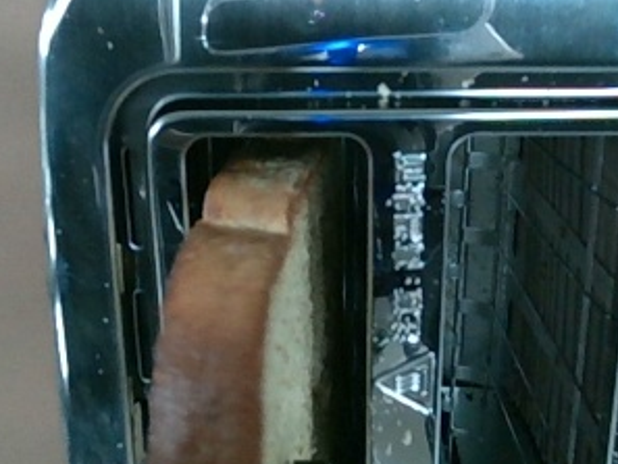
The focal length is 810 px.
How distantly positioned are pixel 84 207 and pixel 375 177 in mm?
58

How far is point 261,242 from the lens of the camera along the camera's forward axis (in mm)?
142

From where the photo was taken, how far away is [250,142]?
0.543 ft

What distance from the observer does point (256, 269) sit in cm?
13.4

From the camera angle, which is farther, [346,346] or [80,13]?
[346,346]

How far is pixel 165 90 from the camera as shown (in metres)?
0.15

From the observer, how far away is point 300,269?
15.0 centimetres

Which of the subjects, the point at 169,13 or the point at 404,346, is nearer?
the point at 169,13

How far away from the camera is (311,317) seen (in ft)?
0.52

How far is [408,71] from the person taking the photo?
149mm

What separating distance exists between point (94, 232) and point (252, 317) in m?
0.05

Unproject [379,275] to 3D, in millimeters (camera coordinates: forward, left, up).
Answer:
(165, -14, -9)

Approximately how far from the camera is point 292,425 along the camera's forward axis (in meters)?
0.14

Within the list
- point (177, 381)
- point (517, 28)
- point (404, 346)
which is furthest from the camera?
point (404, 346)

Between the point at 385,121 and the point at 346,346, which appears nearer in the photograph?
the point at 385,121

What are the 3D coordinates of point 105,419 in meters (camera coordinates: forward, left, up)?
(0.174, 0.044, -0.040)

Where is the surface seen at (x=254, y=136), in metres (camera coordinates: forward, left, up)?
(0.156, 0.011, 0.019)

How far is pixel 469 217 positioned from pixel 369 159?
0.13 metres

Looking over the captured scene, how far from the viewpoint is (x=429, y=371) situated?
17.0 centimetres

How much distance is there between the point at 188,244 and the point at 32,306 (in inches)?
10.17

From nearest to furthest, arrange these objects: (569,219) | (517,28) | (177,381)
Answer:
(177,381), (517,28), (569,219)

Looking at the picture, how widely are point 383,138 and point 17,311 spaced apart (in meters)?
0.27
